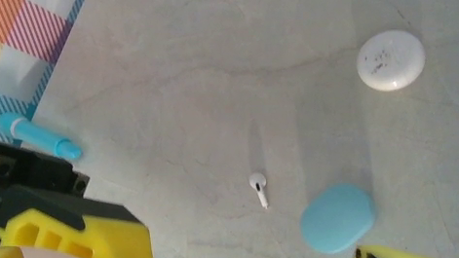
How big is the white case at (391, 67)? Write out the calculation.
Real span ≈ 4.9 cm
Opposite edges: (391, 30), (391, 91)
Span in the image = 91 - 30 = 61 px
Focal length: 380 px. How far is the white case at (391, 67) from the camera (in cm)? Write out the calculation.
Depth = focal length * real span / span in the image = 380 * 4.9 / 61 = 30.5 cm
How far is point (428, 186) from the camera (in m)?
0.28
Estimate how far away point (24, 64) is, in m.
0.70
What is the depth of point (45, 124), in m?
0.65
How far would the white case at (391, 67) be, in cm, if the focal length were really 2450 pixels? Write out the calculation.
Depth = focal length * real span / span in the image = 2450 * 4.9 / 61 = 196.8 cm
